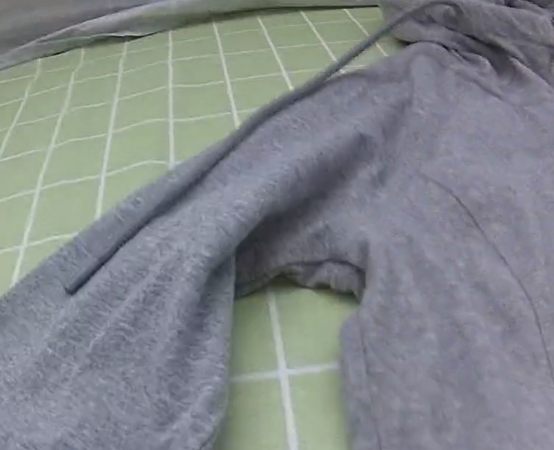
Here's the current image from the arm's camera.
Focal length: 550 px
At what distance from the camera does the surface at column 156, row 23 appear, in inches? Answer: Maybe 18.1 in.
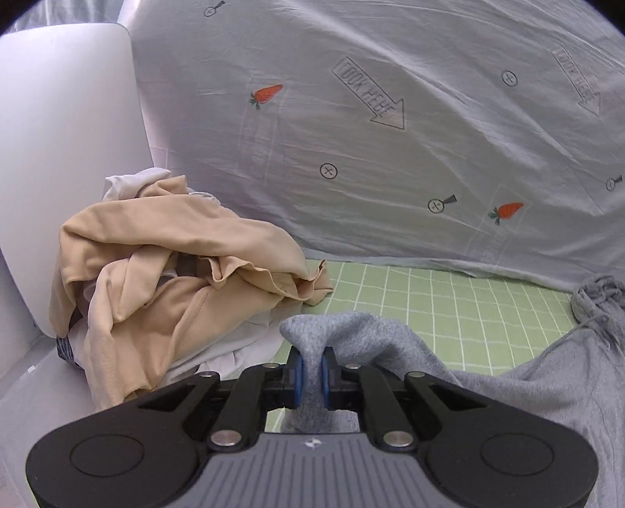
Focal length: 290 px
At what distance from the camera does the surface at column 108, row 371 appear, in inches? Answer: Maybe 6.3 in.
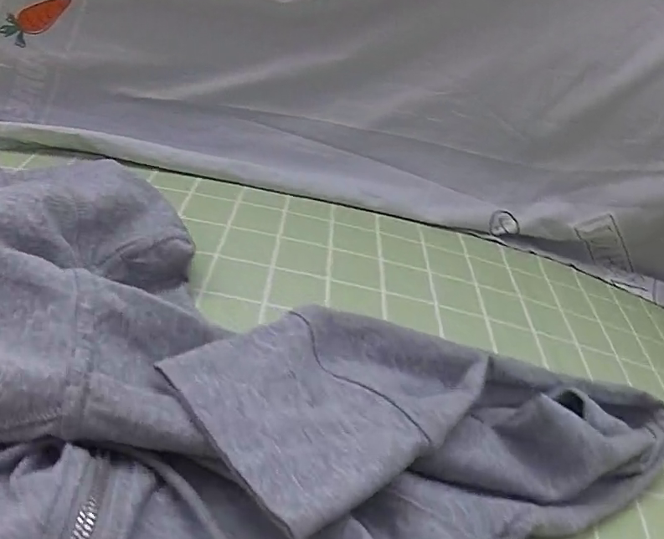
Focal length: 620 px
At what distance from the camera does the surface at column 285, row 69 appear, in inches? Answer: Maybe 20.9 in.
